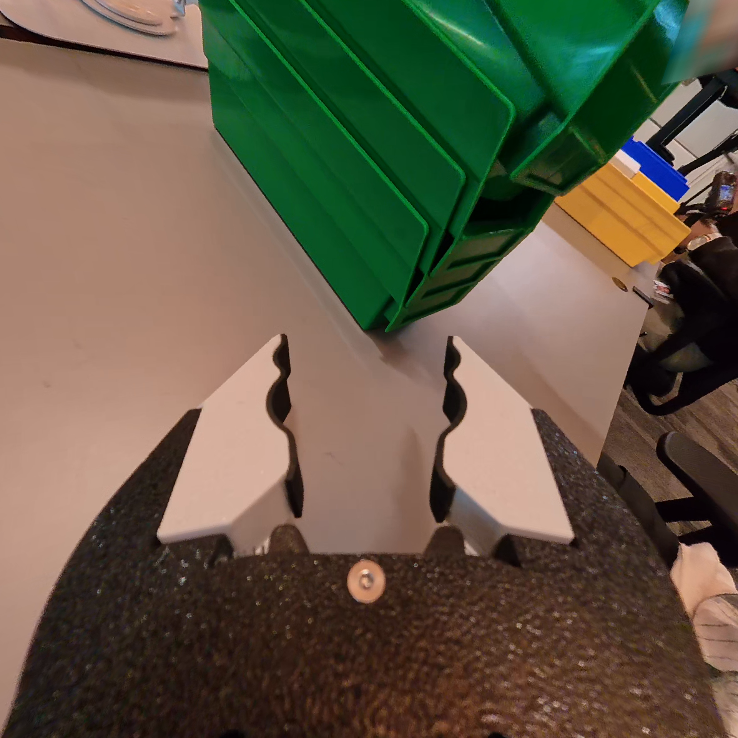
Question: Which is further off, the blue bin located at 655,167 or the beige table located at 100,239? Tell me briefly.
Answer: My answer is the blue bin.

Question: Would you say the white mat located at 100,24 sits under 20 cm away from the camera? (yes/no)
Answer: No.

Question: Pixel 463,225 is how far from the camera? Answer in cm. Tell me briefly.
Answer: Its depth is about 15.0 cm.

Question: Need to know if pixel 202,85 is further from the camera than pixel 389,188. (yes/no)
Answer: Yes.

